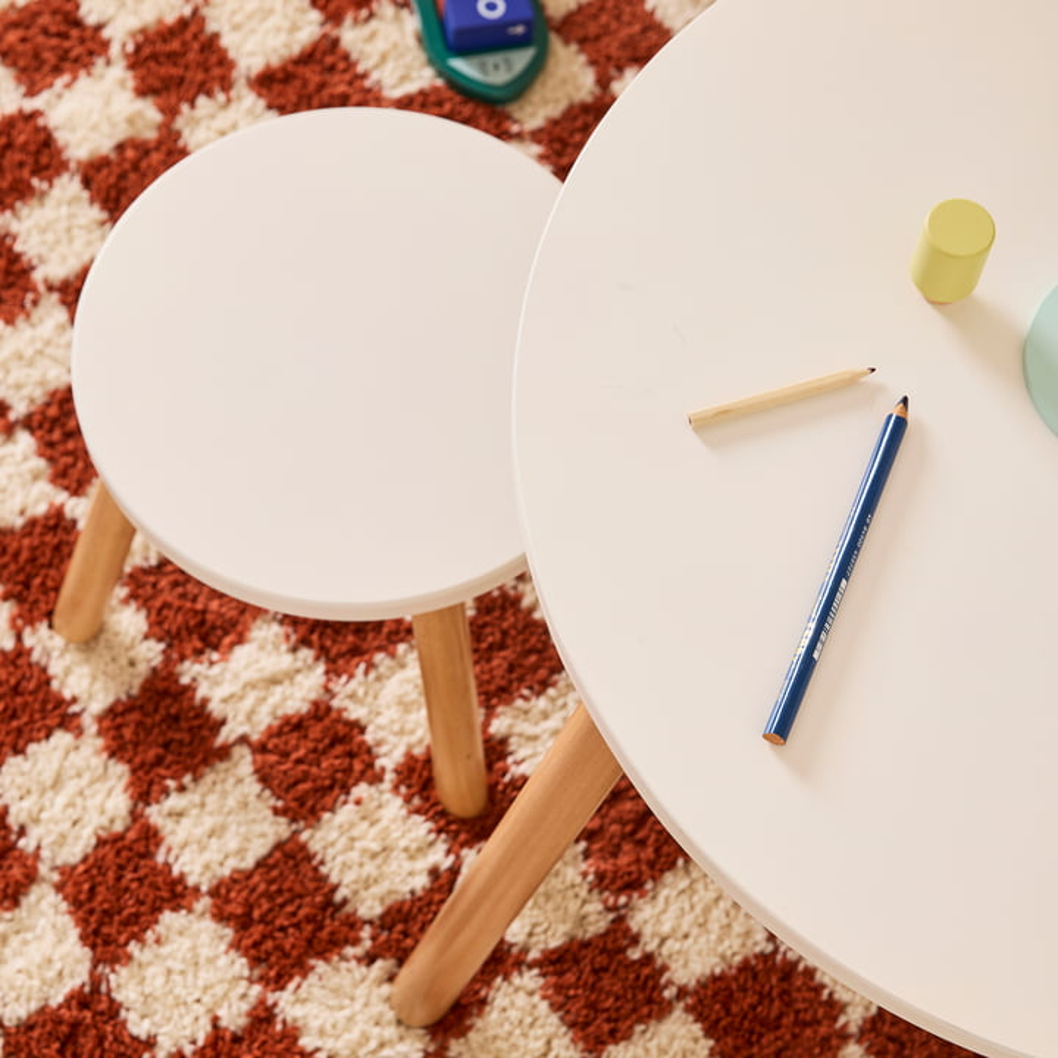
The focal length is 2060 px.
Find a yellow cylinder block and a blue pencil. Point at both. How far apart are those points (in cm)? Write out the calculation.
Yellow cylinder block: at (952, 250), depth ≈ 93.2 cm
Blue pencil: at (838, 576), depth ≈ 89.6 cm
Gap across the image ≈ 15.7 cm
Depth gap = 93.2 - 89.6 = 3.6 cm
Distance = sqrt(gap across the image^2 + depth gap^2) = sqrt(15.7^2 + 3.6^2) = 16.1 cm
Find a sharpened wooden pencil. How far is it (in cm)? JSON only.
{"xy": [779, 396], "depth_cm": 93.1}
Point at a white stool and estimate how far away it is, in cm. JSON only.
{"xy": [318, 385], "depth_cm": 115.8}
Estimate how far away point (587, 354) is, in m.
0.94
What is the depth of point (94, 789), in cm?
142.4
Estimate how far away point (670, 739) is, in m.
0.88
